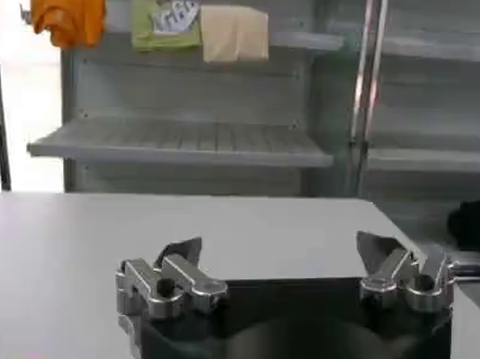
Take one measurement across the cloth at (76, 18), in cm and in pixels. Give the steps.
Real size ≈ 18.3 cm
Endpoints: (32, 18), (104, 18)
Apparent size = 104 - 32 = 72 px
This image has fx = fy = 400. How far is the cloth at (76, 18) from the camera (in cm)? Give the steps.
Distance from the camera = focal length · real size / apparent size = 400 · 18.3 / 72 = 101.7 cm
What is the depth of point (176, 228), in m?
0.544
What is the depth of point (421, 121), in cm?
168.1
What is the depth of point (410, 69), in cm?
161.3
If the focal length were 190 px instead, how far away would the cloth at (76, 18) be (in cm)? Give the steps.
Distance from the camera = focal length · real size / apparent size = 190 · 18.3 / 72 = 48.3 cm
